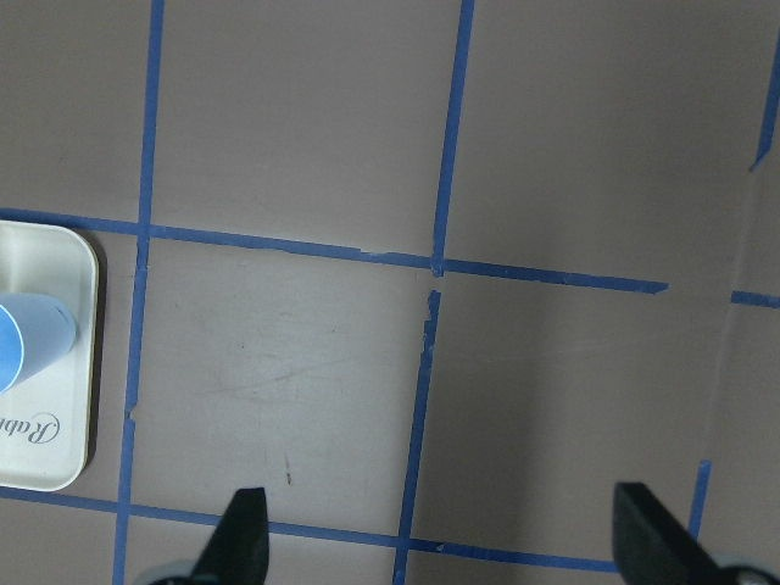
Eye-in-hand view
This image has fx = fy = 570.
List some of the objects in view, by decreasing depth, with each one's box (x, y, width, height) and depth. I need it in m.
white tray: [0, 221, 98, 270], 0.478 m
light blue cup: [0, 294, 77, 100], 0.407 m

